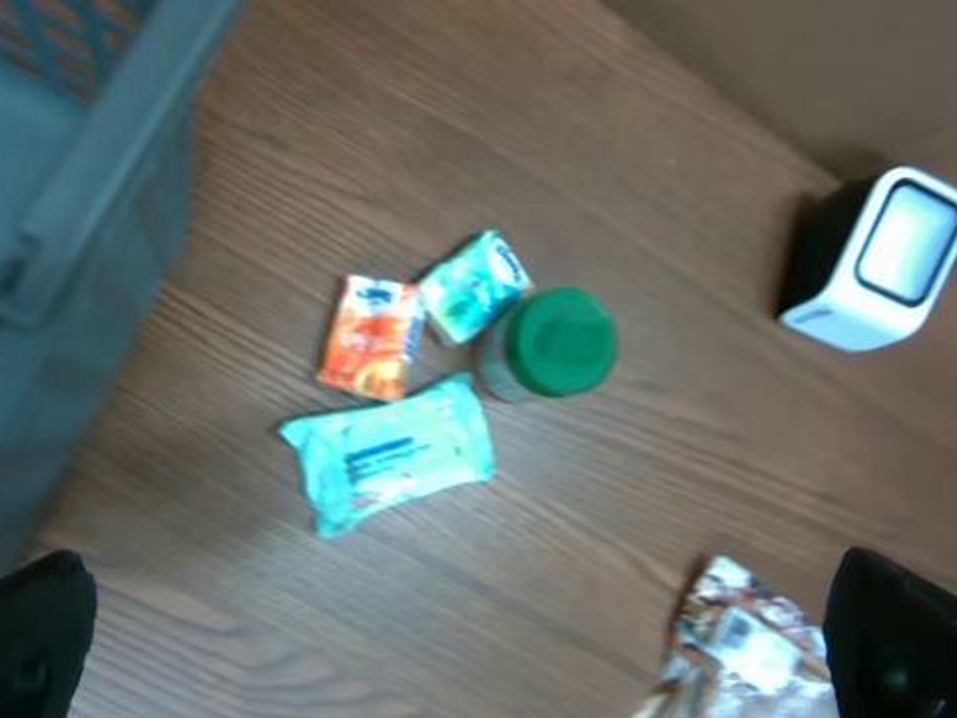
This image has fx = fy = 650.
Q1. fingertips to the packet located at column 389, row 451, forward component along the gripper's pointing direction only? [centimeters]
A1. Looks like 28.1 cm.

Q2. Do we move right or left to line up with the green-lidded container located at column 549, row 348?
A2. Should be right.

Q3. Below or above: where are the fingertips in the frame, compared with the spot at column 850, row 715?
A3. In the frame, the fingertips are above the spot at column 850, row 715.

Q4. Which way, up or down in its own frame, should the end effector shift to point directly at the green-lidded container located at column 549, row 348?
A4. You'd move down.

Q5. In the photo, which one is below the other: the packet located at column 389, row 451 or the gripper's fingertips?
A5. In the photo, the gripper's fingertips are below the packet located at column 389, row 451.

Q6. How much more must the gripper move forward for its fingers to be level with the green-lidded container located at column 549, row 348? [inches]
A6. About 10.9 in, forward only.

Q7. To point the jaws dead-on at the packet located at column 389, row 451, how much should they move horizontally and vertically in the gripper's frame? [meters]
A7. The gripper should go 0.032 m left and 0.166 m down.

